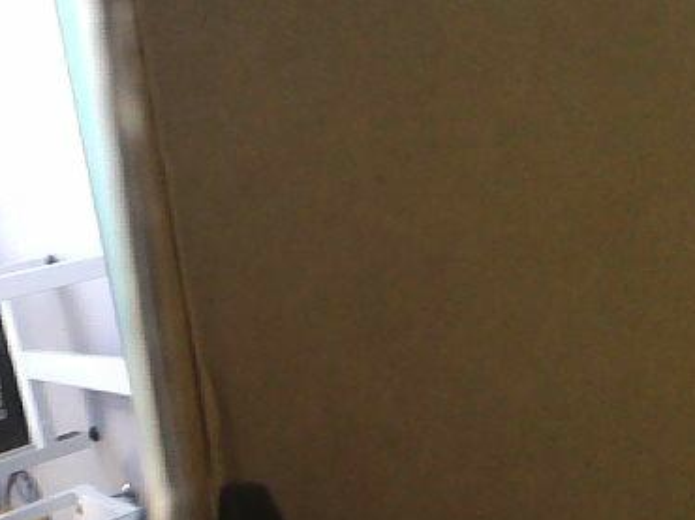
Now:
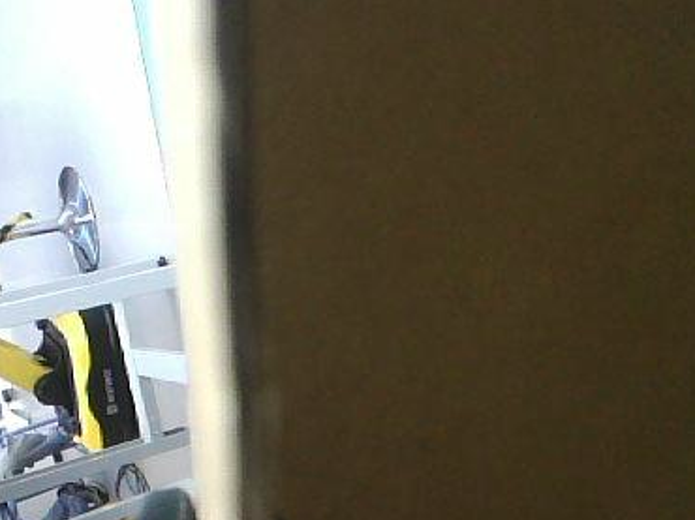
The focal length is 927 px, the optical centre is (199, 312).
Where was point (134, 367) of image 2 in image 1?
[23, 369]
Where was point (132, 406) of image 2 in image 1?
[22, 411]
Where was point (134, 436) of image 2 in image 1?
[25, 442]
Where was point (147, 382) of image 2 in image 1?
[38, 384]
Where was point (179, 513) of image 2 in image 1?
on the gripper
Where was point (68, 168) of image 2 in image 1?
out of view
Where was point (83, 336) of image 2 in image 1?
out of view
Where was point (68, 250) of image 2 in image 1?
out of view
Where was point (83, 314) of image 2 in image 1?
out of view
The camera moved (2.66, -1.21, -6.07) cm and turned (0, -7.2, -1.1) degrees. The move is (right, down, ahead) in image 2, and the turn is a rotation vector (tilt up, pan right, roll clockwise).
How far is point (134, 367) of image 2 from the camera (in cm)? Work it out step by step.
Same point in image 1: (23, 369)
Lens distortion: small
Corrected for the turn = (23, 369) rotated by (0, 7.2, 1.1) degrees = (140, 366)
Disparity in x = 140 − 134 = 6 px, too small to triangulate
Depth ≈ 299.8 cm
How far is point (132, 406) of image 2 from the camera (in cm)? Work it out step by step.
Same point in image 1: (22, 411)
Lens distortion: small
Corrected for the turn = (22, 411) rotated by (0, 7.2, 1.1) degrees = (139, 407)
Disparity in x = 139 − 132 = 7 px, too small to triangulate
Depth ≈ 327.7 cm
